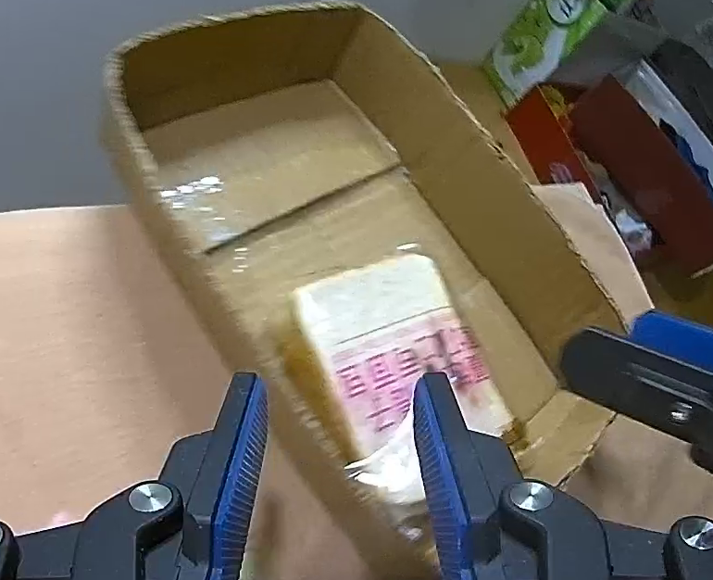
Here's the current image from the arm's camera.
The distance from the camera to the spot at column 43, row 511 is 0.187 m.
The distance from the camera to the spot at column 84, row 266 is 0.236 m.
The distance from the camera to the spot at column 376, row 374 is 0.225 m.
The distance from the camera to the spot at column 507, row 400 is 0.291 m.
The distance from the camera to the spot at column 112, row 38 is 0.580 m.
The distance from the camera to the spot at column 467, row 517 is 0.078 m.
